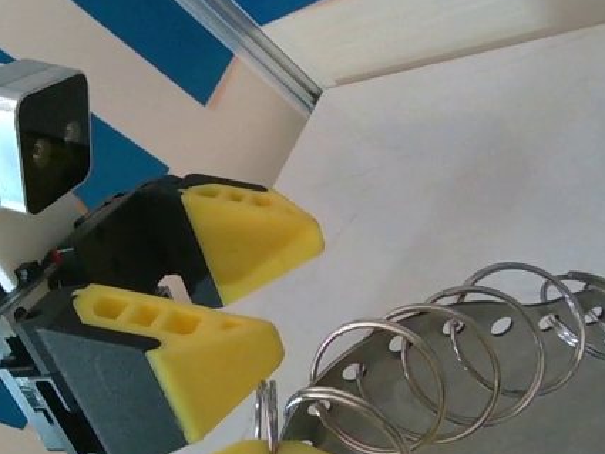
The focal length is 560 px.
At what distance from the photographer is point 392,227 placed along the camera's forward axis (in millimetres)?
617

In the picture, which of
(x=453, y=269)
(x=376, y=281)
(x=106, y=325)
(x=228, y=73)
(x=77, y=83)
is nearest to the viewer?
(x=106, y=325)

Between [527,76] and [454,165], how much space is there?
0.12 meters

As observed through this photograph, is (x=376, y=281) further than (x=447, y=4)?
No

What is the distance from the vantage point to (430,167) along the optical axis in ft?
2.06

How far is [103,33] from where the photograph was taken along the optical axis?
2.466 ft

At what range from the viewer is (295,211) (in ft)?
0.79

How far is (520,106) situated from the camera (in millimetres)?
581

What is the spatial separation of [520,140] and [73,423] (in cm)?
49.5

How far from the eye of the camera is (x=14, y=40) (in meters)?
0.69

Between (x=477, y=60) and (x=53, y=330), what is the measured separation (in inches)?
24.33

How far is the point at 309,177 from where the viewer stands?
789 millimetres

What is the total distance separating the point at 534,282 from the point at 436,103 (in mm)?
292

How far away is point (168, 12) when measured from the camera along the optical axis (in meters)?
0.81

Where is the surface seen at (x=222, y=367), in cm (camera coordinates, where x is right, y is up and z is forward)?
(-2.4, -4.2, 16.3)

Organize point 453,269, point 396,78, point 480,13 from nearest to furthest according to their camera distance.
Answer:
1. point 453,269
2. point 480,13
3. point 396,78

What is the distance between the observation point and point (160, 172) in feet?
2.65

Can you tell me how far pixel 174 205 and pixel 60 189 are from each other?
0.05 meters

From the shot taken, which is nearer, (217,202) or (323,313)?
(217,202)

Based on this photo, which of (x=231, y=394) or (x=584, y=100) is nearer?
(x=231, y=394)

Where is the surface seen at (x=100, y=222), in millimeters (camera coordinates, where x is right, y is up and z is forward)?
(-80, 2, 218)

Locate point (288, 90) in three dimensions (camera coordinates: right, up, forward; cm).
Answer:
(-2.4, 21.9, 92.3)

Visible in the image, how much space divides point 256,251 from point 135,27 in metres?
0.64
